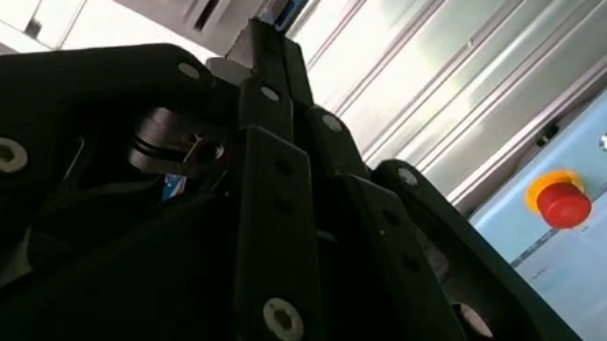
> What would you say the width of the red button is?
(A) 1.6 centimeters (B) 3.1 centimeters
B
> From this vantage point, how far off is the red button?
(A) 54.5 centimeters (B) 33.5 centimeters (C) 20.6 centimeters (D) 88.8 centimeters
B
